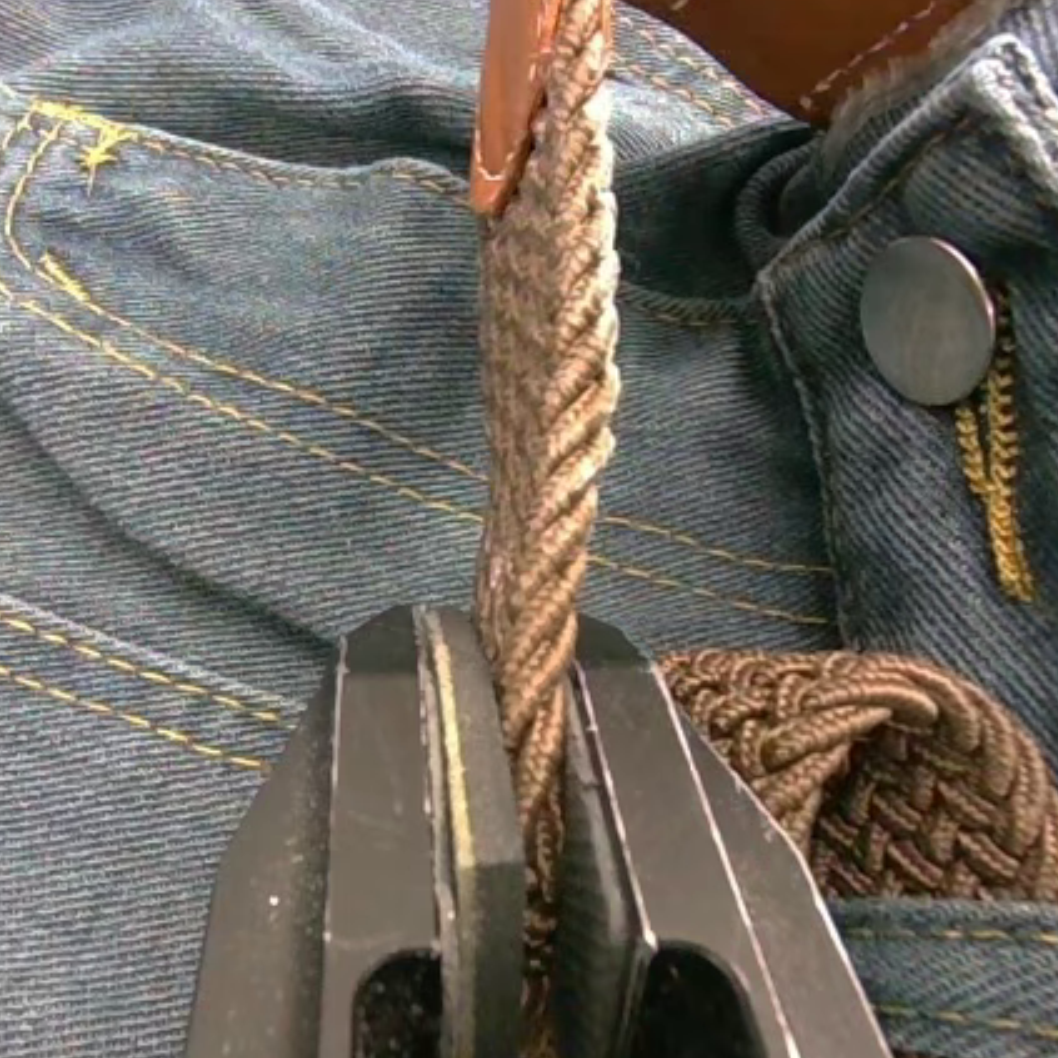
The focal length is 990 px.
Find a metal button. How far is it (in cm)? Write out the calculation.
Location: (926, 296)
Edge pixels: (927, 238), (927, 403)
Apparent span = 403 - 238 = 165 px
Physical span: about 1.5 cm
Depth = focal length * physical span / apparent span = 990 * 1.5 / 165 = 9.0 cm
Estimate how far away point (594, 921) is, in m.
0.062
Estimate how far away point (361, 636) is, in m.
0.076
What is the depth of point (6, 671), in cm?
10.0
